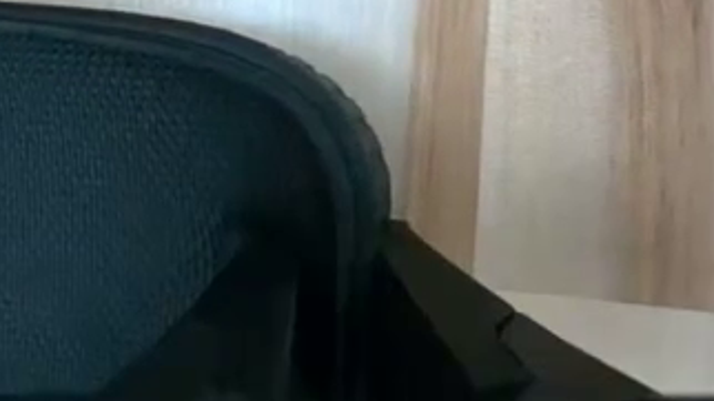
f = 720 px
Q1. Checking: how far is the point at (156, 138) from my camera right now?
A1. It's about 3.9 inches away.

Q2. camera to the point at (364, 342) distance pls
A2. I'd estimate 3.7 inches.

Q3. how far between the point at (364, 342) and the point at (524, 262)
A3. Close to 0.9 inches.

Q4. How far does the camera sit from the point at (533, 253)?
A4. Estimated at 3.5 inches.

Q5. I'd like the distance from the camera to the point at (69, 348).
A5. Approximately 4.3 inches.

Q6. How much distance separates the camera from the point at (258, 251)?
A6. The depth is 3.6 inches.

